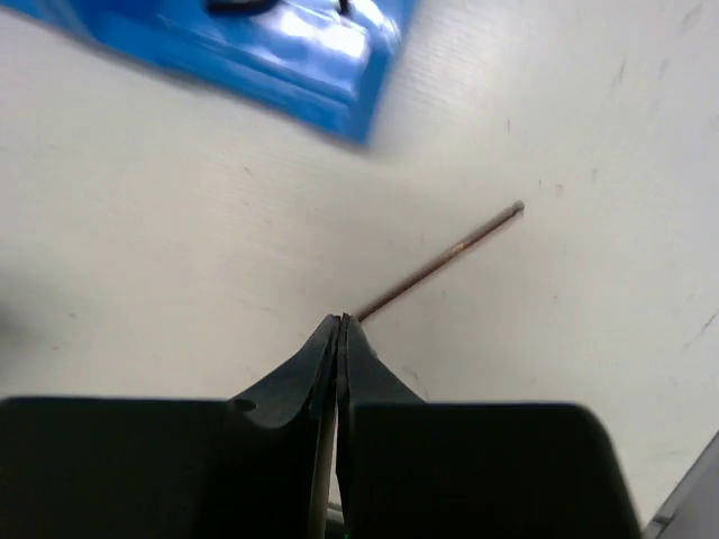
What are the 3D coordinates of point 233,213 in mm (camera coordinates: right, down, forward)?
(-83, -41, 290)

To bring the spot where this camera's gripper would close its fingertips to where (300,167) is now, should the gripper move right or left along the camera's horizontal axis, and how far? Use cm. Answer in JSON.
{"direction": "left", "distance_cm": 3.1}

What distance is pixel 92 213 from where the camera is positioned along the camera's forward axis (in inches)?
11.64

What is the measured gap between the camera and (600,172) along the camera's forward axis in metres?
0.267

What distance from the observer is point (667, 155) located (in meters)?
0.261

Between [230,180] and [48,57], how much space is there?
0.128 meters

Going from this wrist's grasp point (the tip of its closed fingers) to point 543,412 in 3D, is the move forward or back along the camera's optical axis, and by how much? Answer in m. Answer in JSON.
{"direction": "back", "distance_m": 0.115}

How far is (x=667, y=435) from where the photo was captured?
0.328 meters

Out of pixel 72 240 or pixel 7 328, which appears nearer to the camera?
pixel 72 240

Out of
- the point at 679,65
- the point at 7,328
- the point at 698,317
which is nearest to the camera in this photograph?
the point at 679,65

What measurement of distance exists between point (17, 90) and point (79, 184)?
0.209 ft

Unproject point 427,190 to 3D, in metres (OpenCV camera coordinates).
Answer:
(0.042, -0.054, 0.277)

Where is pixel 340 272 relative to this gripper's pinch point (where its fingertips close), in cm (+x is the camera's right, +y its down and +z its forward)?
(-0.6, -1.9, 15.0)

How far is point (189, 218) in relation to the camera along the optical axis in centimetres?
29.3

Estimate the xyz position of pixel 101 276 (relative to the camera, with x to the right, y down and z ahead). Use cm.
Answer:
(-18.4, 0.0, 31.1)

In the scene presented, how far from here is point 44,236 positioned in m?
0.303

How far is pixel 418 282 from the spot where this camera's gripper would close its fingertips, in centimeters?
15.5

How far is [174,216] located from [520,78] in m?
0.232

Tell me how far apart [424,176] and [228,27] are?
142 millimetres

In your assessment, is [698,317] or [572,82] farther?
[698,317]

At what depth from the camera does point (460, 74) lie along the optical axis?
253 millimetres

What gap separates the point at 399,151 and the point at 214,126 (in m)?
0.116

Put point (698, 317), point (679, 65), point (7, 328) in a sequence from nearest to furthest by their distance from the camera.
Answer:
point (679, 65) → point (698, 317) → point (7, 328)

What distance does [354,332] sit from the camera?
0.412ft

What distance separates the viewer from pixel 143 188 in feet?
0.943

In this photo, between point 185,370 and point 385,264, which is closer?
point 385,264

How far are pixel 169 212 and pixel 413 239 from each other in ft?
0.537
